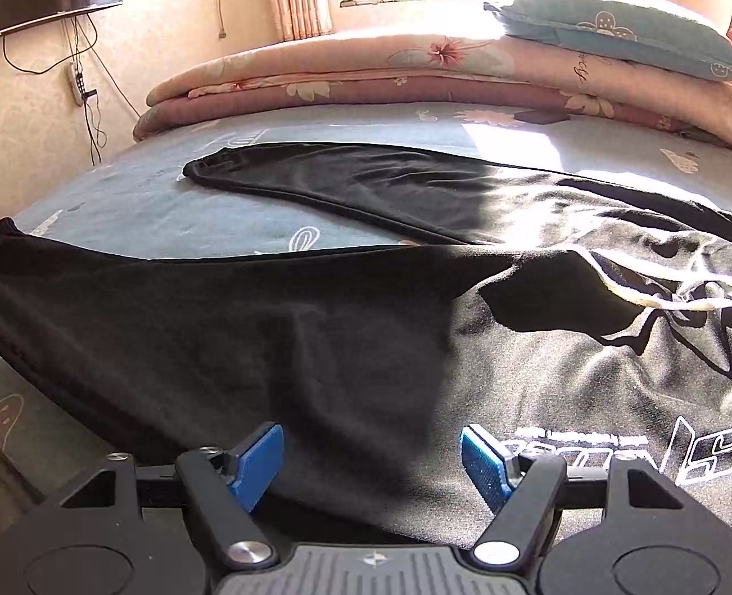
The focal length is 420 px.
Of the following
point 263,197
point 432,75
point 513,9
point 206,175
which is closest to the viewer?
point 263,197

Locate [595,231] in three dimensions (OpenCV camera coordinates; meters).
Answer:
(0.220, -0.067, 0.360)

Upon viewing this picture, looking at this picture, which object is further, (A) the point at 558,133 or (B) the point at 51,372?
(A) the point at 558,133

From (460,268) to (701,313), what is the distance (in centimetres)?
19.2

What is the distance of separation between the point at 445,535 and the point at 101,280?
39.8cm

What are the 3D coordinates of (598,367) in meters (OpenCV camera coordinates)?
(0.138, 0.039, 0.220)

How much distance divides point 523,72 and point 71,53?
1762 millimetres

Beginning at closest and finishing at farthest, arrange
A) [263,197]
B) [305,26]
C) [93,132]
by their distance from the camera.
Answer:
[263,197]
[93,132]
[305,26]

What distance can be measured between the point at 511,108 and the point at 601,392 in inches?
32.86

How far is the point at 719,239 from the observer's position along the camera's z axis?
11.06 inches

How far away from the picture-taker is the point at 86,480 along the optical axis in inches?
2.65

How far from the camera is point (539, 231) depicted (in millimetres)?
374

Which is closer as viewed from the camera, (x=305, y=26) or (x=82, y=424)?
(x=82, y=424)

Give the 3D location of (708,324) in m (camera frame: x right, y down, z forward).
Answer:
(0.246, 0.013, 0.226)

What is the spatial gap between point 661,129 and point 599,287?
847 mm

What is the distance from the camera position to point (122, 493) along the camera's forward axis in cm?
6.5

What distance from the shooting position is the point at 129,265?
0.390 m

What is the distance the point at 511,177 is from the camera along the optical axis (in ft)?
1.590

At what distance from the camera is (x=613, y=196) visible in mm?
429

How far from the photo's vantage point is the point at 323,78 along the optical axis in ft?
3.340

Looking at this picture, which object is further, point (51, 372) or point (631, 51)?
point (631, 51)

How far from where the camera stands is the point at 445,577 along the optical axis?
0.047m

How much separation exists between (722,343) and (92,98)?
6.947 feet
